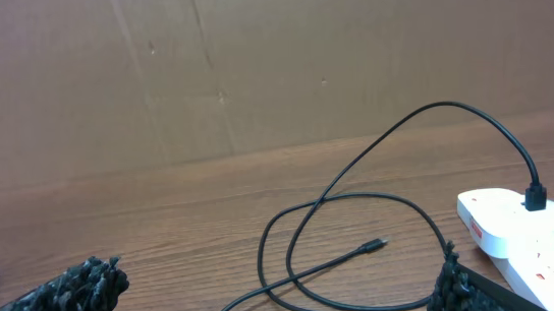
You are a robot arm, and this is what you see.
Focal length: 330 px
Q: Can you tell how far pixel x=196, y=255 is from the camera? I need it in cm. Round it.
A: Roughly 40 cm from the viewpoint.
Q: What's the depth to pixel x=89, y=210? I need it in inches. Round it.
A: The depth is 22 in.
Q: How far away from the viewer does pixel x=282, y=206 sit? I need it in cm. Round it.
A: It's 46 cm away.
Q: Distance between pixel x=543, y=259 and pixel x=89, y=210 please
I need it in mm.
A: I'd say 622 mm.
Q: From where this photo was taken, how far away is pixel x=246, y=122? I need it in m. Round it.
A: It's about 0.63 m away.
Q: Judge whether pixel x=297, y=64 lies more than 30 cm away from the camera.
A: yep
